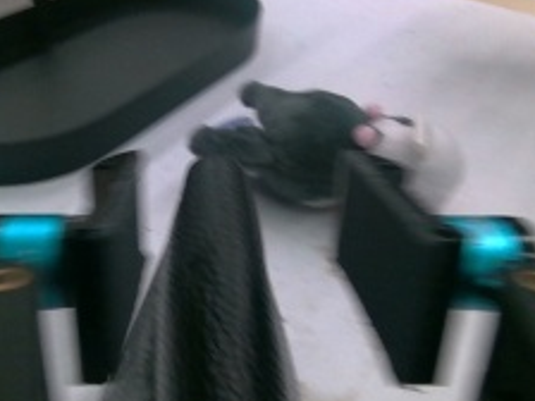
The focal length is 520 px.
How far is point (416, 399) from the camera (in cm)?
20.0
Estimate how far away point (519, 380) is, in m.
0.064
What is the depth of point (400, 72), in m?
0.399
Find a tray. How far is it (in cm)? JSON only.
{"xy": [37, 91], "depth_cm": 36.7}
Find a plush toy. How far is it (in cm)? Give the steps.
Location: (314, 125)
Endpoints: (311, 205), (343, 98)
Span in the image = √((343 - 311)² + (205 - 98)²) = 112 px
True span ≈ 5.7 cm
Distance = focal length × true span / span in the image = 520 × 5.7 / 112 = 26.5 cm
